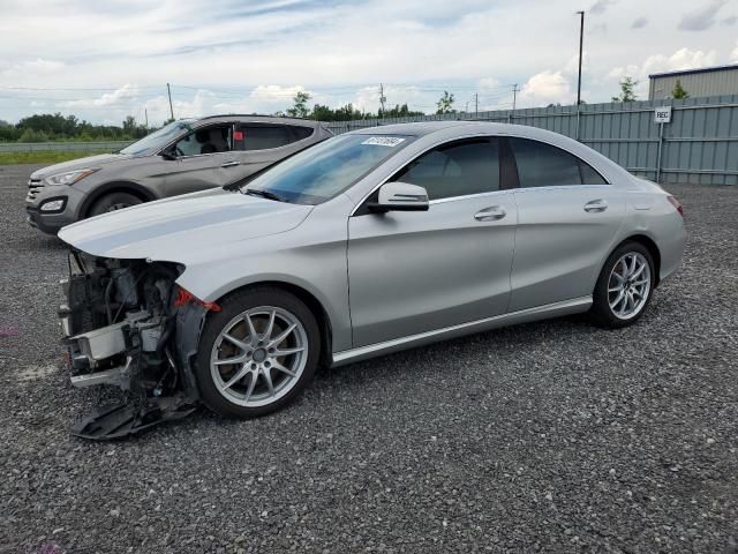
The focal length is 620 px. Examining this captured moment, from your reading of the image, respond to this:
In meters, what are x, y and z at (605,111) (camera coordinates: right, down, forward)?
(6.98, -4.88, 18.38)

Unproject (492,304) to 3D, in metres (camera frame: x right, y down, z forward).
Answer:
(0.84, 0.18, 4.23)

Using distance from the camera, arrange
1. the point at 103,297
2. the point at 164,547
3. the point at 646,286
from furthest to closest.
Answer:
the point at 646,286
the point at 103,297
the point at 164,547

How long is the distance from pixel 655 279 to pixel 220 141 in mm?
6120

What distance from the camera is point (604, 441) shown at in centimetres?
327

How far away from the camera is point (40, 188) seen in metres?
8.05

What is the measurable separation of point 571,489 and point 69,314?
115 inches

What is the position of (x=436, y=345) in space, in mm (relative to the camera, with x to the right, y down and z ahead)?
(500, 509, 4625)

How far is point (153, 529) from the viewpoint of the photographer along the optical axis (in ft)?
8.50

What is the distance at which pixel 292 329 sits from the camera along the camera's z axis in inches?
138

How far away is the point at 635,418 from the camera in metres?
3.52

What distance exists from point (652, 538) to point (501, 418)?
1.11 m

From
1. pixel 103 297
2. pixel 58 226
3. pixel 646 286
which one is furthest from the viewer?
pixel 58 226

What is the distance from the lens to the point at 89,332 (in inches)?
133

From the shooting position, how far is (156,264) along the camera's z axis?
345 cm

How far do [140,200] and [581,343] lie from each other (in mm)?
6020

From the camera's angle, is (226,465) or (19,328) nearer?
(226,465)

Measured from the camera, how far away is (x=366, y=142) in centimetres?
434

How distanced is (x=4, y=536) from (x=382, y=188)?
246 centimetres

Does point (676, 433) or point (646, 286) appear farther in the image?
point (646, 286)

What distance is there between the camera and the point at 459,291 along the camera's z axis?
4059 mm

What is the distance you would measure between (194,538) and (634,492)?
1934 millimetres

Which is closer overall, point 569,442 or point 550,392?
point 569,442
